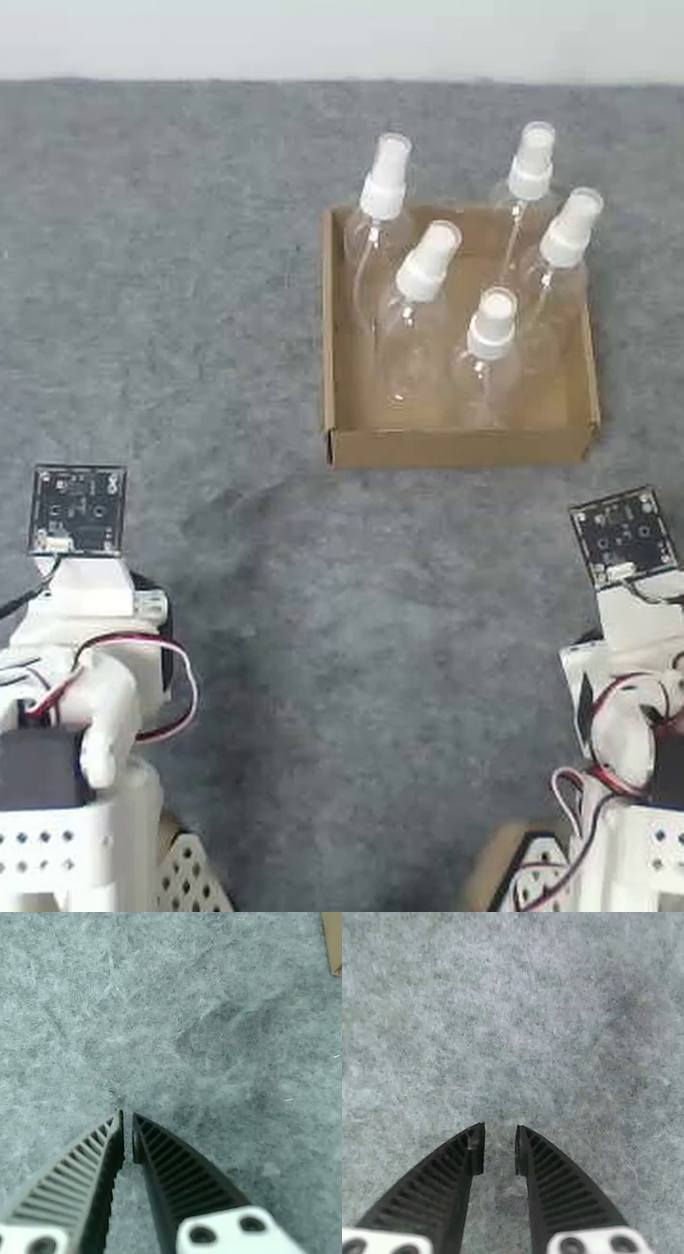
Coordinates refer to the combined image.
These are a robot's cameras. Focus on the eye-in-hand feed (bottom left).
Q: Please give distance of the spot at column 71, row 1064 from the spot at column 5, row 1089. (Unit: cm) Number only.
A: 3.3
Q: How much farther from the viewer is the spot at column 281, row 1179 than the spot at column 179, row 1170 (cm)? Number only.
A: 4.3
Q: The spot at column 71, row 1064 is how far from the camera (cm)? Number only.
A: 15.3
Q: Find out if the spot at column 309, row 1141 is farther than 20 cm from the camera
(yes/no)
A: No
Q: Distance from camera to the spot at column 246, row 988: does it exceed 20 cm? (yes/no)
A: No
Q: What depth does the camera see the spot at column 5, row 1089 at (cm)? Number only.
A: 15.0
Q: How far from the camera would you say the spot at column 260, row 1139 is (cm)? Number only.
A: 14.6
